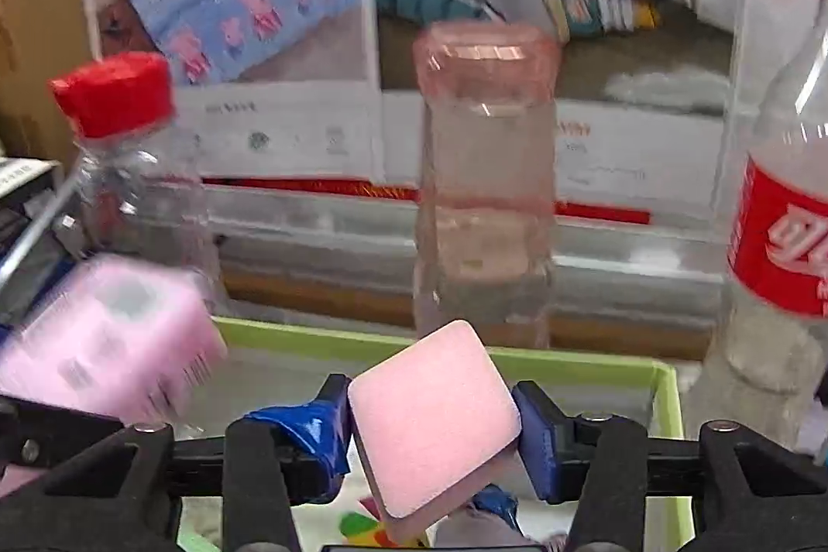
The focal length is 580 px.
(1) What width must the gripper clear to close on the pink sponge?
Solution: Close to 34 mm.
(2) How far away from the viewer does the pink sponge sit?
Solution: It's roughly 117 mm from the lens.
